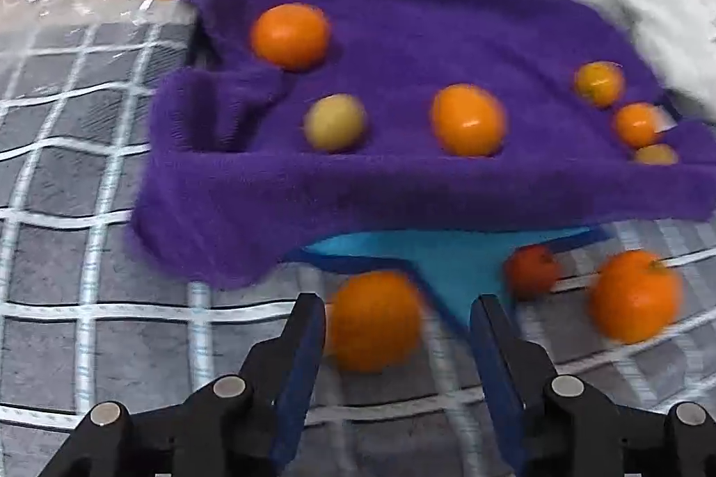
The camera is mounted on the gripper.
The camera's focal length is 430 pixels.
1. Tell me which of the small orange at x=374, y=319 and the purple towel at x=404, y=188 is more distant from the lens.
purple towel
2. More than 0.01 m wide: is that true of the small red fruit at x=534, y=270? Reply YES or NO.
YES
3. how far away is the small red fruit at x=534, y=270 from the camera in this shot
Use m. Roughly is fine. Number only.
0.16
